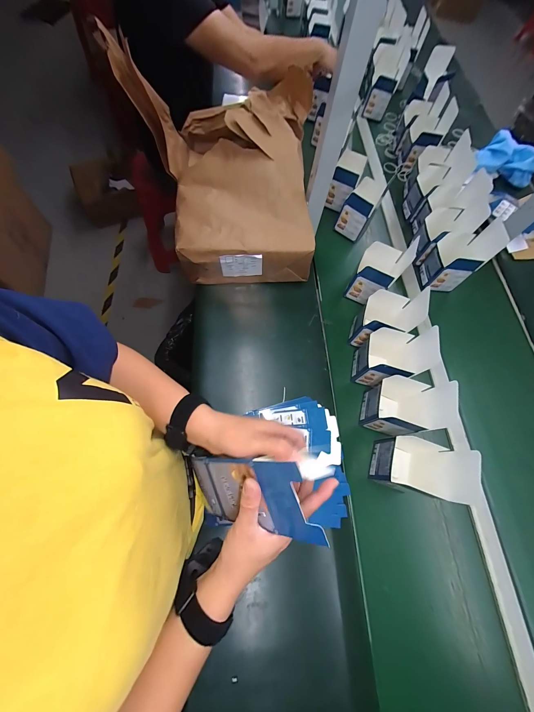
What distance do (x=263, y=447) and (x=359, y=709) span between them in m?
0.49

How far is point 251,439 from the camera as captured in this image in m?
0.28

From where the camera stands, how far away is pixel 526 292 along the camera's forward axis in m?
0.72

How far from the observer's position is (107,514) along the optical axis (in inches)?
7.53

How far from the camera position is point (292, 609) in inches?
18.47

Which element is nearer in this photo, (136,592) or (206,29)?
(136,592)

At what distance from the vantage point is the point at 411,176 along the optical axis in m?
0.81

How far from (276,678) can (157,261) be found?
5.350 feet

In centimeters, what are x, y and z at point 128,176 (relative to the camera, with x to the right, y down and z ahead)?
(-79.4, -103.4, 154.6)

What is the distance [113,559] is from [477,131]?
1.58 metres

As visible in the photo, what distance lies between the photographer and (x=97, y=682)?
0.505 feet

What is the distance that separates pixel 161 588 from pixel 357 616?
425mm

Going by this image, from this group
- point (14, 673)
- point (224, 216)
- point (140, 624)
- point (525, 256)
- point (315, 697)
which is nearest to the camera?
point (14, 673)

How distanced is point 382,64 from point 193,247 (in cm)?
100.0

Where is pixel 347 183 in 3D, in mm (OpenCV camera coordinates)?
(215, -460, 716)

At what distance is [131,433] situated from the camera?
0.721 feet

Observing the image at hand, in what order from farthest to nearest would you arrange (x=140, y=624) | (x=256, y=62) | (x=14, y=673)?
(x=256, y=62), (x=140, y=624), (x=14, y=673)

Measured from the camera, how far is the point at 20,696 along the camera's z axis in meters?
0.13

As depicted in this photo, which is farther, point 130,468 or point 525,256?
point 525,256

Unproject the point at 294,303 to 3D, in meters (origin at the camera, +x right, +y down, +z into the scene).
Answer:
(0.071, -0.134, 0.689)

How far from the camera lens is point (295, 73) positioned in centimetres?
66.2

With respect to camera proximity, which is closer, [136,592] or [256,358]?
[136,592]
